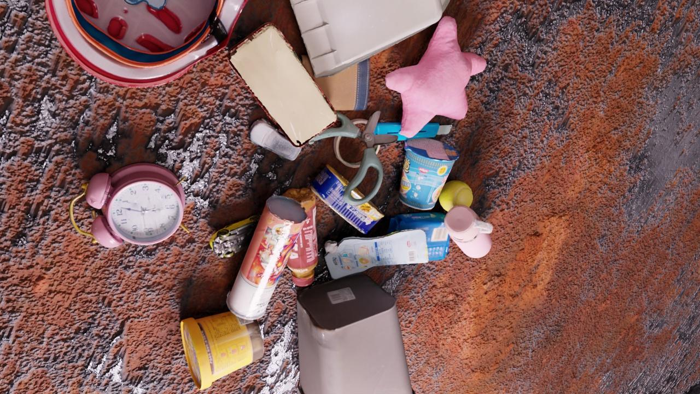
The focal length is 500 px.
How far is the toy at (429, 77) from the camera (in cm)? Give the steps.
Edges: (477, 54), (400, 134)
True size parallel to the image plane ≈ 18.9 cm
Apparent size = √((477 - 400)² + (134 - 54)²) = 111 px
Depth = focal length · true size / apparent size = 500 · 18.9 / 111 = 85.1 cm
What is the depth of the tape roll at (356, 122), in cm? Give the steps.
Edges: (333, 146), (367, 120)
True size parallel to the image plane ≈ 7.5 cm
Apparent size = √((367 - 333)² + (146 - 120)²) = 43 px
Depth = focal length · true size / apparent size = 500 · 7.5 / 43 = 87.2 cm
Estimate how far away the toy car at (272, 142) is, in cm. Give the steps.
Edges: (251, 125), (295, 159)
True size parallel to the image plane ≈ 8.7 cm
Apparent size = √((295 - 251)² + (159 - 125)²) = 56 px
Depth = focal length · true size / apparent size = 500 · 8.7 / 56 = 77.7 cm
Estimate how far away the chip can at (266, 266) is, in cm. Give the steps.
Edges: (290, 198), (241, 318)
True size parallel to the image plane ≈ 21.3 cm
Apparent size = √((290 - 241)² + (318 - 198)²) = 130 px
Depth = focal length · true size / apparent size = 500 · 21.3 / 130 = 81.9 cm
